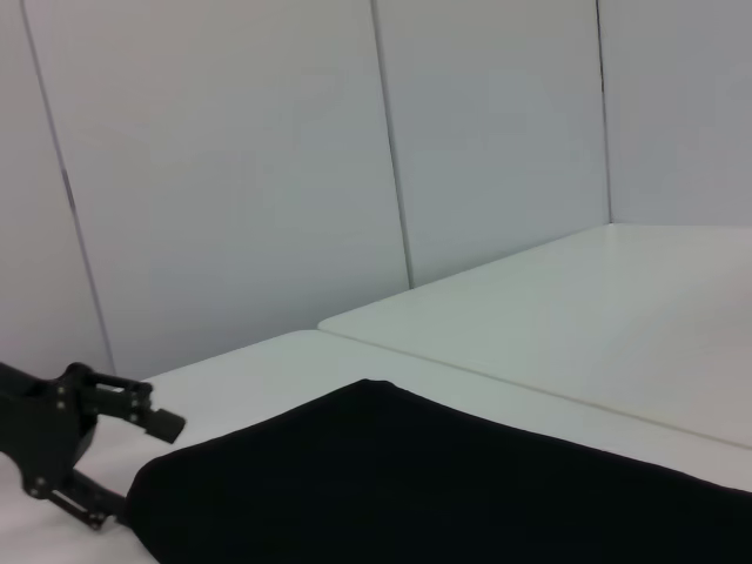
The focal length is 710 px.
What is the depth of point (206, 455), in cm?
52.9
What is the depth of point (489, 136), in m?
1.039
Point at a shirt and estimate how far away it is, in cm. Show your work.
Location: (447, 494)
Edge pixels: (139, 471), (678, 471)
Size in pixels = 678 - 139 = 539 px
Physical size ~ 36.2 cm
Distance = focal length * physical size / size in pixels = 710 * 36.2 / 539 = 47.7 cm
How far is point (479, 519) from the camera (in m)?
0.406
